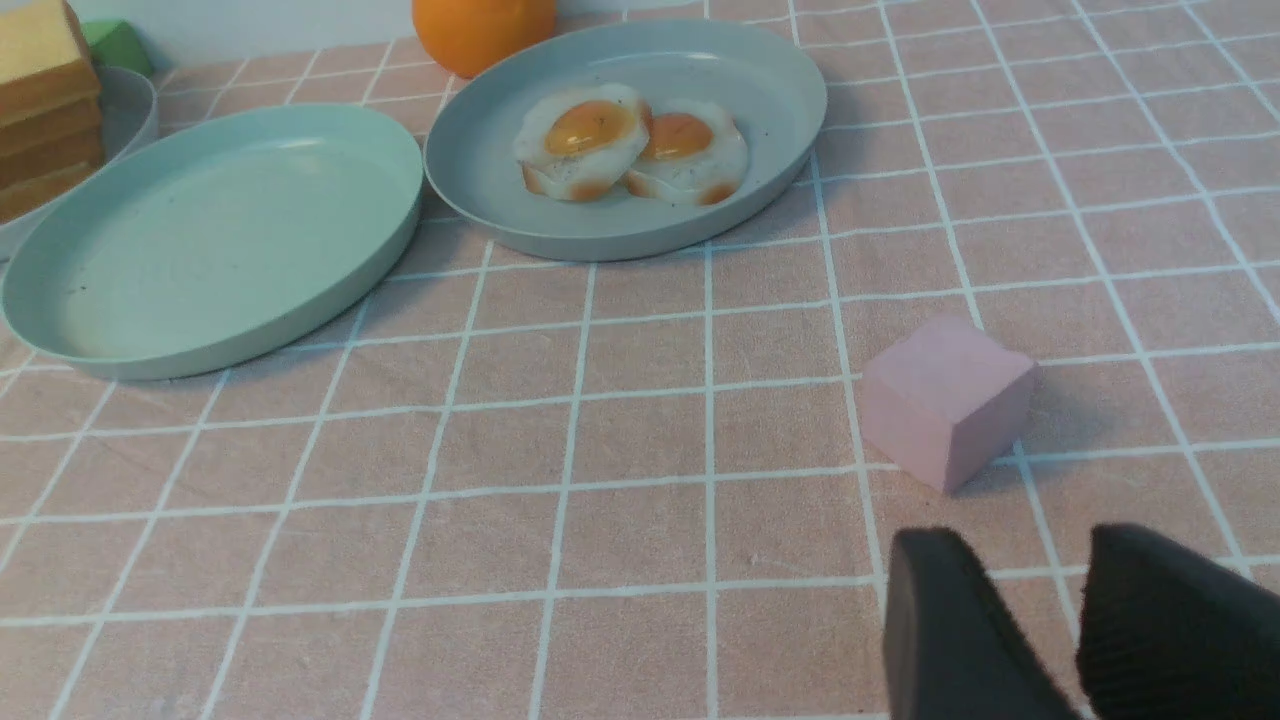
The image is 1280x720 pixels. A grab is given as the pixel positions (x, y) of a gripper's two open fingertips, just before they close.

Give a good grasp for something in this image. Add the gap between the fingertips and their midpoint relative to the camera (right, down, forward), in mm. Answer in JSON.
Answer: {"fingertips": [[858, 370], [1035, 496]], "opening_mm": 69, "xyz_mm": [86, 16, 280]}

